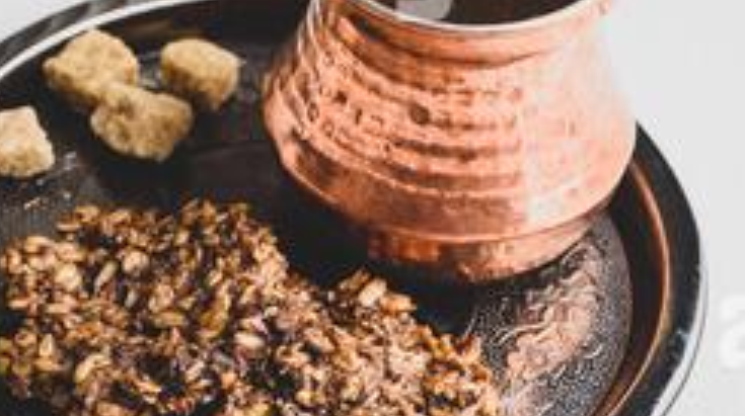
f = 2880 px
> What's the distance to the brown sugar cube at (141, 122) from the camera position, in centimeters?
approximately 74.1 cm
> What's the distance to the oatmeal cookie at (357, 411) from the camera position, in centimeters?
approximately 66.3 cm
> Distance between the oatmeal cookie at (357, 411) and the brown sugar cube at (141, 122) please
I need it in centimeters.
approximately 11.4 cm
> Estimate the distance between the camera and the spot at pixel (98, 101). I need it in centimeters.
approximately 74.7 cm
